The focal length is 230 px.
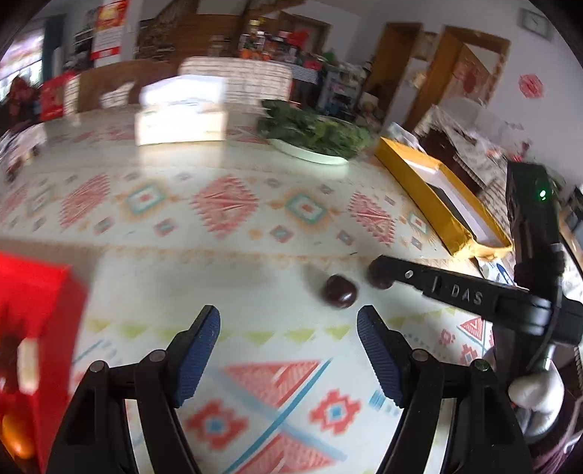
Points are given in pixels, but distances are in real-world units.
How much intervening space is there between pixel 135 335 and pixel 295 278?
13.6 centimetres

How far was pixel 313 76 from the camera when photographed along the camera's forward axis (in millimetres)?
2270

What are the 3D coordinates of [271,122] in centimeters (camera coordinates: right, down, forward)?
(-3.4, -20.1, 36.7)

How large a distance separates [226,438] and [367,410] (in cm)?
9.8

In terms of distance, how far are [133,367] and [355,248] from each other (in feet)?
0.726

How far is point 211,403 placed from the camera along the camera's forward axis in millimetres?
108

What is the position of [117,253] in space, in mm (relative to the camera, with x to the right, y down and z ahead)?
(-153, 13, 160)

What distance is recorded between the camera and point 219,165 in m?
0.289

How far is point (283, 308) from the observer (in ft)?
0.556

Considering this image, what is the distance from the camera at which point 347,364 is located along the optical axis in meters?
0.148

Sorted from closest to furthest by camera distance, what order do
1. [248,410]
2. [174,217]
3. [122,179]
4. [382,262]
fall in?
[248,410] < [382,262] < [174,217] < [122,179]

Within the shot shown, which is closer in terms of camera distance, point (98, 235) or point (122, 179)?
point (98, 235)

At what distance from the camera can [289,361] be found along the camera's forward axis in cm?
14.1

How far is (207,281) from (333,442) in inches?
5.95

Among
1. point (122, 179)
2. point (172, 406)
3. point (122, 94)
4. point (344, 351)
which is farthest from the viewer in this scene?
point (122, 94)

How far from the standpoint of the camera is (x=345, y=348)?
157 mm

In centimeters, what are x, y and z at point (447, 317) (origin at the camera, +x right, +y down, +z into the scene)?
(17.3, 8.6, 20.1)

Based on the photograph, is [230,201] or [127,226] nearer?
[127,226]

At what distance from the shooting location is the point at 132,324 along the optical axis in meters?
0.126

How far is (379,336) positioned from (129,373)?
99 mm

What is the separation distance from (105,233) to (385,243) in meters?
0.305

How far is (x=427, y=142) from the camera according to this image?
145.1cm

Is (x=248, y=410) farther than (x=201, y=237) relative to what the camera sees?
No
